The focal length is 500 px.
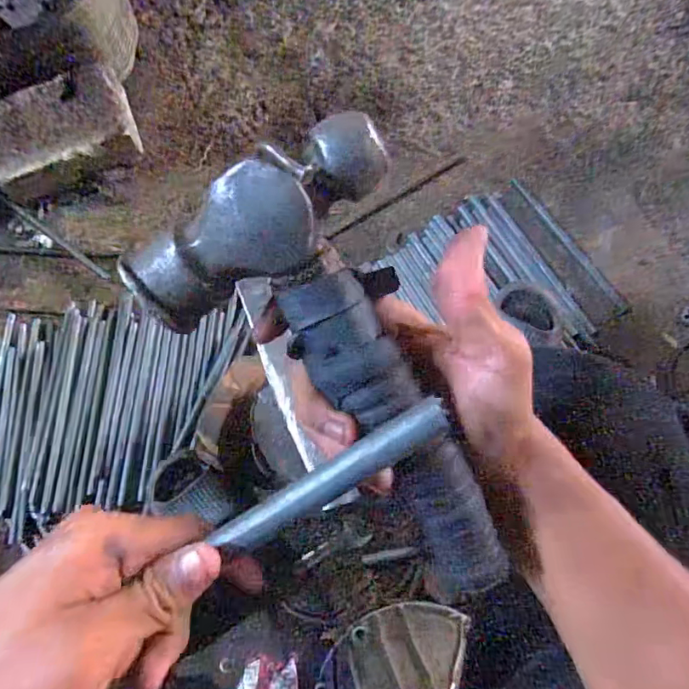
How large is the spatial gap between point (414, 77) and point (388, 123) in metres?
0.15

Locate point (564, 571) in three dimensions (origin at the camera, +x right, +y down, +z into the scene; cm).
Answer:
(11.0, 11.4, 25.3)

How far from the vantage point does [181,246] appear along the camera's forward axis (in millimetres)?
200

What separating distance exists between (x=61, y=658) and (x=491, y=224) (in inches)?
38.90

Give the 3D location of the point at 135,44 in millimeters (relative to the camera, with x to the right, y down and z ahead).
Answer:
(-477, -685, 1152)

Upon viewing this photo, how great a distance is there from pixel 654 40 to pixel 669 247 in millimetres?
582

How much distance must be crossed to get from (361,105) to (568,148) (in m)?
0.45

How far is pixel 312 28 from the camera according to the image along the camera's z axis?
1174mm

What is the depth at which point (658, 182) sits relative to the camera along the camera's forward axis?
40.24 inches

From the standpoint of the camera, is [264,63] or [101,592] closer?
[101,592]

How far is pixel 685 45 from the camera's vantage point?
45.84 inches

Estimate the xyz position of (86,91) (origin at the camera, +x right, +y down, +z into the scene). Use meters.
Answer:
(-0.515, -0.505, 1.006)

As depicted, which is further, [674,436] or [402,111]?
[402,111]

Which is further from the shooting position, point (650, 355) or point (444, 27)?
point (444, 27)

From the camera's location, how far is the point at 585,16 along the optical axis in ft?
3.95

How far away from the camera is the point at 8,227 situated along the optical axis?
1014 millimetres

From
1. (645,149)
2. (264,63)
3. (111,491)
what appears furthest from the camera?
(264,63)

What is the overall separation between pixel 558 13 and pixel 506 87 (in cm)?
26.6

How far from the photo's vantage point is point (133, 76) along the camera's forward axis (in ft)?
3.73

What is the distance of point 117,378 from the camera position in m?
0.89

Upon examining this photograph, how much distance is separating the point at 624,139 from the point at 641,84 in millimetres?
173

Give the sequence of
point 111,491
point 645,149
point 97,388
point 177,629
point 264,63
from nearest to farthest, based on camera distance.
point 177,629
point 111,491
point 97,388
point 645,149
point 264,63

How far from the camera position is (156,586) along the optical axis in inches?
8.00
